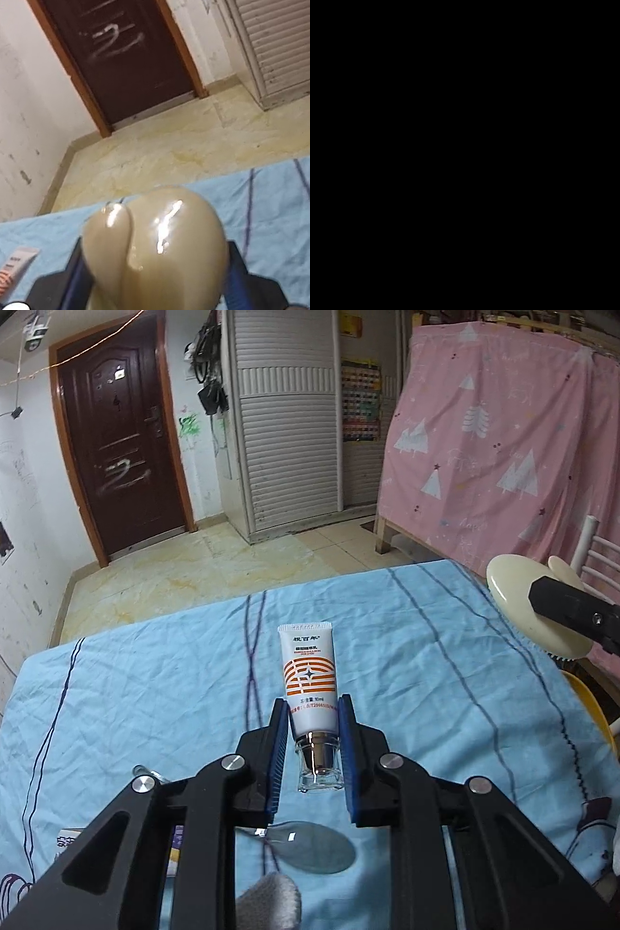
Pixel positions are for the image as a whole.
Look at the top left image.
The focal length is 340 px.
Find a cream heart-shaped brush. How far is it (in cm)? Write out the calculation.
Position in the image: (156, 262)
Endpoints: (93, 280), (226, 272)
Span in pixels = √((226 − 93)² + (280 − 272)²) = 133 px
Actual span ≈ 4.1 cm
Distance = focal length × actual span / span in pixels = 340 × 4.1 / 133 = 10.5 cm
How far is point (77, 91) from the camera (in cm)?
254.0
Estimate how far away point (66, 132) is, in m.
2.753
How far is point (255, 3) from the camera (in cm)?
165.9
